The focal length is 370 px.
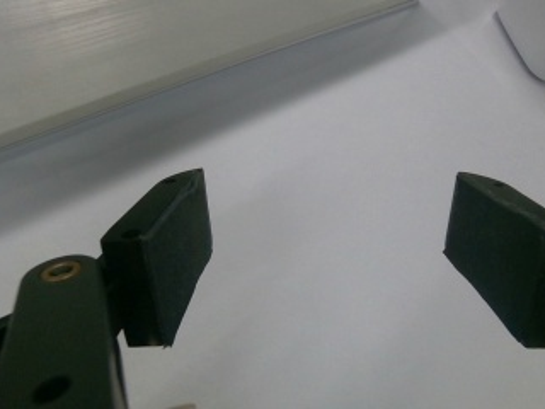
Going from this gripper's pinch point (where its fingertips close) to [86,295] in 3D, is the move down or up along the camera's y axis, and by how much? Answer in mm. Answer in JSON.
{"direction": "down", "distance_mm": 21}

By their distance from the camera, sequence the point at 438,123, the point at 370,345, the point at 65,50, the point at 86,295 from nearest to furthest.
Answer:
the point at 86,295 → the point at 370,345 → the point at 65,50 → the point at 438,123

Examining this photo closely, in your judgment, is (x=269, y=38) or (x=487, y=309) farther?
(x=269, y=38)

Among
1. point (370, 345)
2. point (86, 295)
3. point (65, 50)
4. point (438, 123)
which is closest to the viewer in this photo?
point (86, 295)

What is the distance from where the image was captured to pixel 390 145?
25.6 cm

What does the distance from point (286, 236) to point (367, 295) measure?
2.19 inches

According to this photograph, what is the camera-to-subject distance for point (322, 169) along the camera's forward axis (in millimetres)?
236

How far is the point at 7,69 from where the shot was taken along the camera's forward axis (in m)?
0.22

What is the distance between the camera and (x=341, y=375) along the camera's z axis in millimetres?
179

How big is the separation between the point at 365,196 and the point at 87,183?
0.16 metres

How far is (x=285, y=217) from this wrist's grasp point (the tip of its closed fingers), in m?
0.11

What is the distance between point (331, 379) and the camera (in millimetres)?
178

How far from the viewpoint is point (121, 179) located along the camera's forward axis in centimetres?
20.9

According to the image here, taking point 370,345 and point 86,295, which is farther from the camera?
point 370,345

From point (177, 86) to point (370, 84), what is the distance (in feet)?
0.47

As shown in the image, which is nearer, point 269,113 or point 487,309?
point 487,309

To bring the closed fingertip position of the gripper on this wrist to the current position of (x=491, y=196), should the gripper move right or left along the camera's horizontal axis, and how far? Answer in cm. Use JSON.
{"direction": "right", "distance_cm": 4.0}

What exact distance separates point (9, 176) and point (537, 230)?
0.749 ft

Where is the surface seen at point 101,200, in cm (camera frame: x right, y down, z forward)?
(-8.9, -0.2, 20.2)

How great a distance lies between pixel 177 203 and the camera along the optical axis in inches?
3.51

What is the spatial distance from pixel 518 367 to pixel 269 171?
183mm

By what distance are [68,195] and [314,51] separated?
0.20m

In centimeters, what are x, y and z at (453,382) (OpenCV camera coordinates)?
(9.6, 9.4, 18.6)

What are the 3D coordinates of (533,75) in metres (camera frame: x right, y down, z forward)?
(0.250, -0.123, 0.331)

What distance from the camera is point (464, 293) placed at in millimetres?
212

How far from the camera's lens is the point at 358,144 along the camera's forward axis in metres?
0.25

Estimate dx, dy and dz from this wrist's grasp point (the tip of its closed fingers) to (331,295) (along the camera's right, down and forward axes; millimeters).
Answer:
(18, 54, 91)
